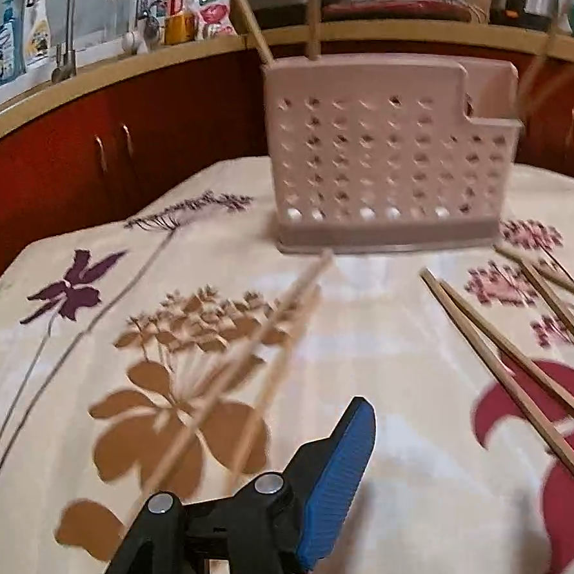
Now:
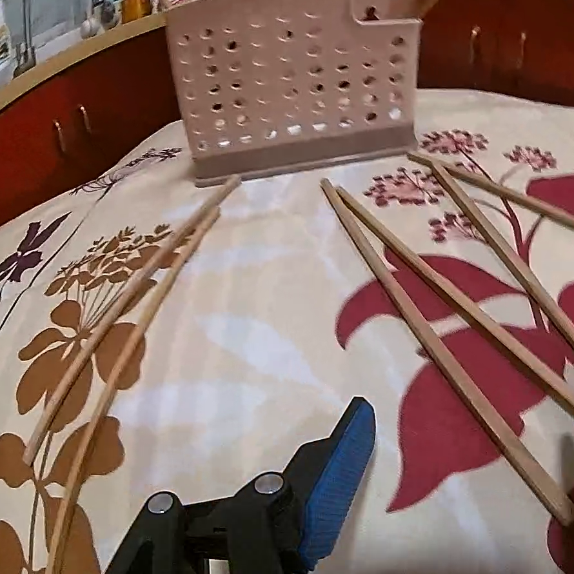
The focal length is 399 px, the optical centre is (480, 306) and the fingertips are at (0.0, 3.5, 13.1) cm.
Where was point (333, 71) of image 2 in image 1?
[437, 162]
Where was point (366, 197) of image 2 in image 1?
[467, 293]
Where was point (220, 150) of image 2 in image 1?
[314, 222]
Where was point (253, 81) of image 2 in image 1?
[357, 160]
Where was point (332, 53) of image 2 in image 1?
[438, 144]
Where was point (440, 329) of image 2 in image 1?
[561, 430]
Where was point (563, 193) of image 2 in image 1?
out of view
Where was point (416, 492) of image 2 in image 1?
[563, 562]
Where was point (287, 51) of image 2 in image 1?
[394, 136]
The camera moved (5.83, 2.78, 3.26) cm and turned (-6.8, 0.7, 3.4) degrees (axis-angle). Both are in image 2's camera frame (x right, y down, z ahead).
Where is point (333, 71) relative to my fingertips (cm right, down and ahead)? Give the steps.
Match in image 1: (437, 162)
Lens distortion: too large to triangulate
Depth ≈ 22.1 cm
Right of the camera ≈ -9.8 cm
Down from the camera ≈ -15.7 cm
Offset = (right, down, depth) − fingertips = (-9.8, -15.7, 22.1) − (0.0, 3.5, 13.1) = (-9.8, -19.2, 9.0) cm
Between the fingers? no
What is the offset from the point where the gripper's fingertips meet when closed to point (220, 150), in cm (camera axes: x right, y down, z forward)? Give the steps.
Match in image 1: (314, 222)
Lens distortion: too large to triangulate
Depth ≈ 23.1 cm
Right of the camera ≈ -19.1 cm
Down from the camera ≈ -11.4 cm
Offset = (right, down, depth) − fingertips = (-19.1, -11.4, 23.1) − (0.0, 3.5, 13.1) = (-19.1, -14.9, 10.0) cm
Between the fingers? no
